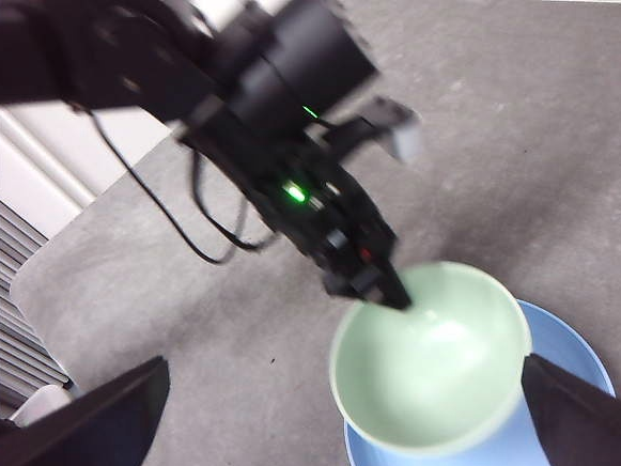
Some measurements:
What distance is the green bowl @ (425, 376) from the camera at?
Roughly 336 millimeters
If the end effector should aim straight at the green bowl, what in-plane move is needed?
56 millimeters to the right, 129 millimeters down
